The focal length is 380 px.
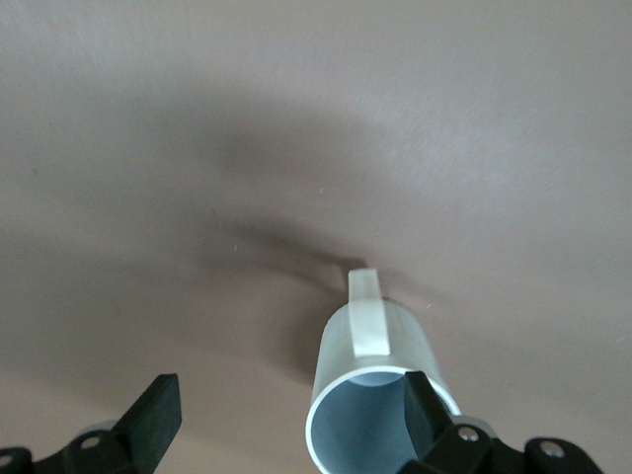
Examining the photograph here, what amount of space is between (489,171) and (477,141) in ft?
0.069

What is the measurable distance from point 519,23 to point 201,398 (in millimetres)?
347

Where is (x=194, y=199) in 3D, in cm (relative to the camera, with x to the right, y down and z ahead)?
(-8.8, -2.7, 26.8)

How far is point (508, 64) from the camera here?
9.07 inches

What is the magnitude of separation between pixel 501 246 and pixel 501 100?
9.5 cm

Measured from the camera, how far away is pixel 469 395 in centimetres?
29.0

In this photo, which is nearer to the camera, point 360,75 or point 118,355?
point 360,75

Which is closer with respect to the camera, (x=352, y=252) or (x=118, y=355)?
(x=352, y=252)

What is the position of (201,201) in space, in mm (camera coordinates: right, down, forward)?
(-82, -26, 268)

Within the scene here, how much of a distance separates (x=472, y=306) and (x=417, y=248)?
0.195 ft

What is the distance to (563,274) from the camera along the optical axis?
26.0 cm

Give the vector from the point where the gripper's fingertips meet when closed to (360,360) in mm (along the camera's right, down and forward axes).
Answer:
(32, 2, 28)

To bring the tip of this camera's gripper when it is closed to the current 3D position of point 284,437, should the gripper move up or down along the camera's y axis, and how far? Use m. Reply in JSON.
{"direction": "down", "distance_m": 0.105}

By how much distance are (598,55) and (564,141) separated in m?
0.051

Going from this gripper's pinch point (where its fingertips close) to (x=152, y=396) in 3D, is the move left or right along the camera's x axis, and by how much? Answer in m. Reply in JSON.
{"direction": "left", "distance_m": 0.045}

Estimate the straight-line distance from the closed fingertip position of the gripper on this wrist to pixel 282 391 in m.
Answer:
0.152

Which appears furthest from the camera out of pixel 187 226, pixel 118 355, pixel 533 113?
pixel 118 355

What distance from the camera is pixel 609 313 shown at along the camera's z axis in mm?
265

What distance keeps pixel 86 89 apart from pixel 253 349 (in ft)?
0.714

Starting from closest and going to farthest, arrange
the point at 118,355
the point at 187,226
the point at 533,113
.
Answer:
the point at 533,113
the point at 187,226
the point at 118,355

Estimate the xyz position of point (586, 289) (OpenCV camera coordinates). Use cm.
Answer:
(18.5, 3.5, 26.2)

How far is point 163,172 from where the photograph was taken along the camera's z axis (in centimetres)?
26.5

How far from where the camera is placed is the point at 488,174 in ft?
0.813

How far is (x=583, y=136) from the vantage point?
0.778 ft

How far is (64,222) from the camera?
0.281 metres

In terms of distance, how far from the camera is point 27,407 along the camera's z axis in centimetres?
32.7
